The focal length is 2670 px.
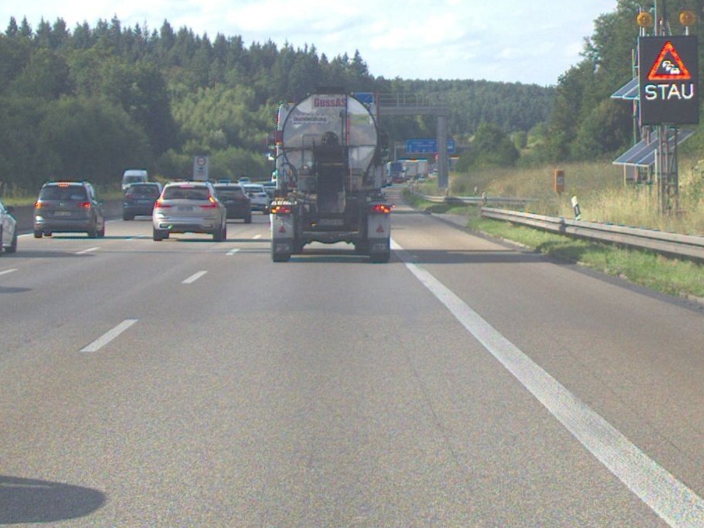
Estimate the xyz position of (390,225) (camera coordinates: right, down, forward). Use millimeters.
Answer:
(767, -773, 53877)

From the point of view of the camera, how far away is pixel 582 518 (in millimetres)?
12941

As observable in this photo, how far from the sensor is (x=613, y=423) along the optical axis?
720 inches

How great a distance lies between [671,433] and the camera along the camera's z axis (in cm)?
1759

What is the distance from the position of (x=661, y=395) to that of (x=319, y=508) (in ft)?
25.9

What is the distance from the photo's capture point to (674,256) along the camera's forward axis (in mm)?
49955

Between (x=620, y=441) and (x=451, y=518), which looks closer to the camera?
(x=451, y=518)

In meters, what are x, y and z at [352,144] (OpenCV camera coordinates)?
(0.01, -2.42, 54.41)

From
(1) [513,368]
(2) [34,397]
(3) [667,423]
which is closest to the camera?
(3) [667,423]

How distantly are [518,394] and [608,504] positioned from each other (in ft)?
23.8

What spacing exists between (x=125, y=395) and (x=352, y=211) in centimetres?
3346

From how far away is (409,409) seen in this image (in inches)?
760

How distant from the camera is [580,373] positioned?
23018 mm

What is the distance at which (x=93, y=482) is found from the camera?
1449cm

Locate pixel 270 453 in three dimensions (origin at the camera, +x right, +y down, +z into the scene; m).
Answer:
(-0.49, 1.13, 16.06)

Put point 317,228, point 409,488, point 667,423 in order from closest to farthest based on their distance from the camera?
point 409,488, point 667,423, point 317,228

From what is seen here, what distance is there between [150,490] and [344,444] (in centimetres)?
274

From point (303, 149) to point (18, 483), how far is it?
40065 mm

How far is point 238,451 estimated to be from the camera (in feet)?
53.3

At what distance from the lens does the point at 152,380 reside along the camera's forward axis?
22.1 m

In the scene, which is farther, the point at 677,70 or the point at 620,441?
the point at 677,70

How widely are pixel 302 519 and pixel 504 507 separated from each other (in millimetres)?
1133

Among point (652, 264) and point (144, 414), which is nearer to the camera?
point (144, 414)
